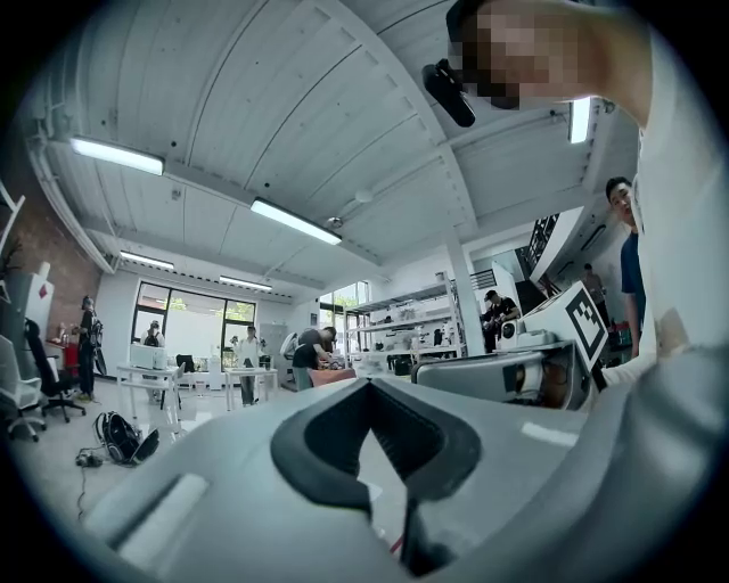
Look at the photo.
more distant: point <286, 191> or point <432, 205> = point <432, 205>
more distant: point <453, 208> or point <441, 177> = point <453, 208>
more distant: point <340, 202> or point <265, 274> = point <265, 274>
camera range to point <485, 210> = 7.2 ft
